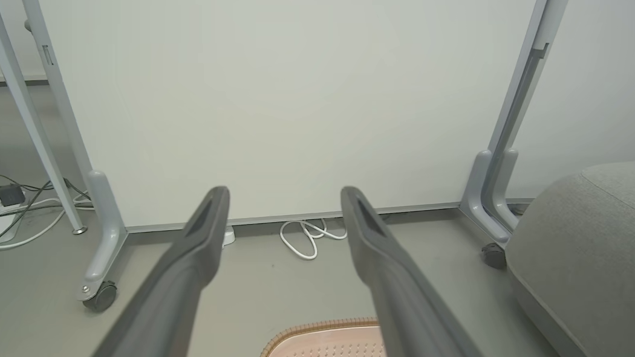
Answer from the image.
[request] I'm trying to tell which is farther from the camera, the spot at pixel x=120, y=185 or the spot at pixel x=459, y=247.
[reply] The spot at pixel x=459, y=247.
[request] Distance from camera to the spot at pixel x=327, y=221 minus distance to the spot at pixel x=309, y=346: what is it, in millimeters?
[reply] Roughly 434 millimeters.
[request] Give the depth of the spot at pixel x=313, y=258 relative to the camera. Use millimeters.
[reply] Roughly 754 millimeters.
